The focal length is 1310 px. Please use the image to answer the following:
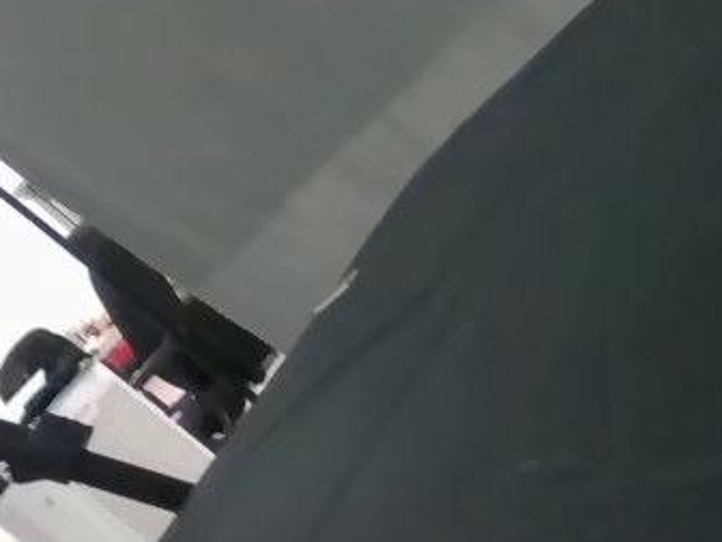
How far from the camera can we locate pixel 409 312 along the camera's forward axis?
1.927 ft

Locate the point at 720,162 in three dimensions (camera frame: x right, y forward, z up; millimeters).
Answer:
(103, 370, 31)

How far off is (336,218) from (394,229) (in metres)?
0.84

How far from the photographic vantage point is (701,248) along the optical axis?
0.33 metres

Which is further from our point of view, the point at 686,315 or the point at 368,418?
the point at 368,418

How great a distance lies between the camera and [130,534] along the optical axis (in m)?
2.49

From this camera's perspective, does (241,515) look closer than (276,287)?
Yes

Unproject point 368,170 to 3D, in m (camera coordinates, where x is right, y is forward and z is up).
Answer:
(0.009, 1.596, 0.122)

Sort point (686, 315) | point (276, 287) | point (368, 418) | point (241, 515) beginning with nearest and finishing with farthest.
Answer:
point (686, 315), point (368, 418), point (241, 515), point (276, 287)

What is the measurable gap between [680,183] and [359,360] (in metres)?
0.25

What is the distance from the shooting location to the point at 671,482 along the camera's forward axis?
251mm

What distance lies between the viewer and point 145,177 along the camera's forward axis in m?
1.68

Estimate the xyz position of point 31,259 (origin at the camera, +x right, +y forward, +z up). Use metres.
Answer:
(-1.611, 6.546, 0.059)

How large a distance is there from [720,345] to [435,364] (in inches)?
8.09

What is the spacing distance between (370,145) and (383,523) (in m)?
1.20

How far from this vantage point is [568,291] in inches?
15.87

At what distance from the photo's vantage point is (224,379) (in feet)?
11.70

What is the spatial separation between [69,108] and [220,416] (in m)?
2.08

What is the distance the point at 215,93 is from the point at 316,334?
843 mm

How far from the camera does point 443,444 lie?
0.40m

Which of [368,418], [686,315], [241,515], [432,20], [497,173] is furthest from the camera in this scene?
[432,20]

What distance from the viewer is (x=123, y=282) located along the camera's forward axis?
11.555 feet

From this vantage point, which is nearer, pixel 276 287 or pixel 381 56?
pixel 381 56
